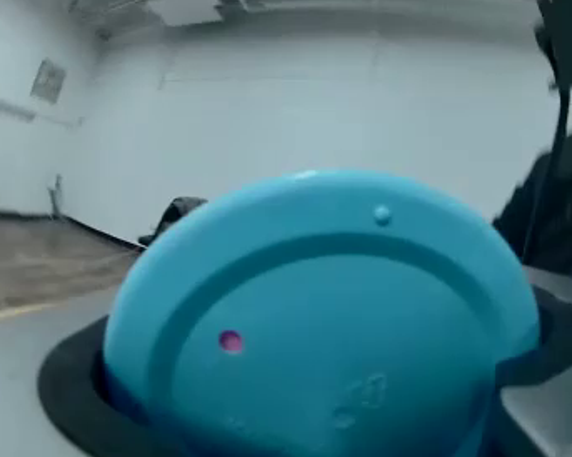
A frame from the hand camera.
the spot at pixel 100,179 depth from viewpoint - 11.6 feet
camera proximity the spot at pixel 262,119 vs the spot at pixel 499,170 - the spot at pixel 499,170
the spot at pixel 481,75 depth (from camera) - 5.9 feet
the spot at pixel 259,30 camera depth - 8.4 feet
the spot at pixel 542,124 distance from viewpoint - 5.3 feet
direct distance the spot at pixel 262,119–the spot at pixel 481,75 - 8.2 feet
